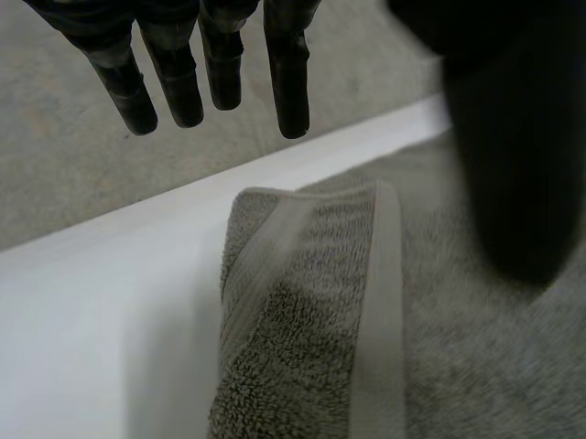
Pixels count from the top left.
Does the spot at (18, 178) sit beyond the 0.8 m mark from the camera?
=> no
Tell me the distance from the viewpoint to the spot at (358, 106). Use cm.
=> 71.1 cm
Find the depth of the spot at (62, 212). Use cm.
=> 53.1 cm
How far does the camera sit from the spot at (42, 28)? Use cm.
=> 46.9 cm
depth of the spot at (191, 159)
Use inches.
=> 23.4 in
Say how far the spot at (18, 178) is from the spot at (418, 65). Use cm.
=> 74.5 cm
